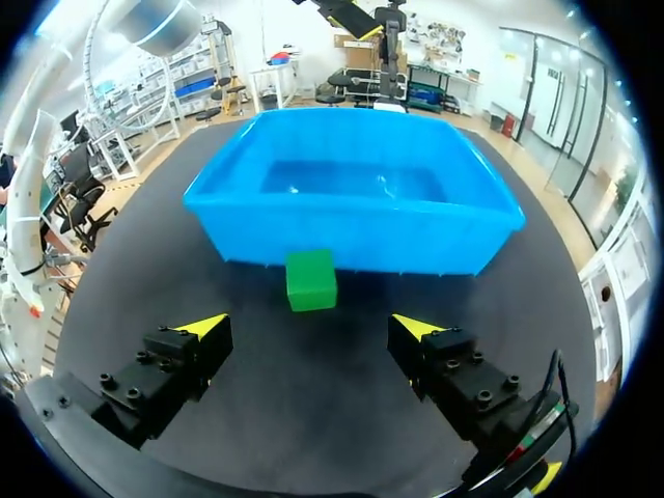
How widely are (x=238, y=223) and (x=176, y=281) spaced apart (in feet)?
0.306

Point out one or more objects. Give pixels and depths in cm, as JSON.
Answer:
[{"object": "green cube", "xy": [309, 278], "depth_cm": 13.1}, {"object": "bench", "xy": [312, 416], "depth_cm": 9.8}]

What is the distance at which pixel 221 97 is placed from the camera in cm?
182.9

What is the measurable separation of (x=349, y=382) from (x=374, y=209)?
10.0 centimetres

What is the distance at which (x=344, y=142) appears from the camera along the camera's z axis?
9.49 inches

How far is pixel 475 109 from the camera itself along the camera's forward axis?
2.453 metres

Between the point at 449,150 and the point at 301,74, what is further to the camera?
the point at 301,74

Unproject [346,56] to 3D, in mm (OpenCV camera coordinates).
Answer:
(395, -2772, 2368)

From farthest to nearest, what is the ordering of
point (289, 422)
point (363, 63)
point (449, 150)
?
point (363, 63) > point (449, 150) > point (289, 422)

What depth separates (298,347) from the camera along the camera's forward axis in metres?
0.127

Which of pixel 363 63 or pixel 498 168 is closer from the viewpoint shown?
pixel 498 168

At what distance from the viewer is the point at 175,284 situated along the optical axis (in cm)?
16.0

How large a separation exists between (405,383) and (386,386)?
1.2 centimetres

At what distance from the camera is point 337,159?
10.19 inches

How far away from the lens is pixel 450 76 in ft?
7.216

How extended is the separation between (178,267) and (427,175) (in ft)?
0.953

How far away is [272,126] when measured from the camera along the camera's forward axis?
228 millimetres

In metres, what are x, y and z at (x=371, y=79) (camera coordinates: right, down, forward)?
(0.685, -2.134, 2.221)
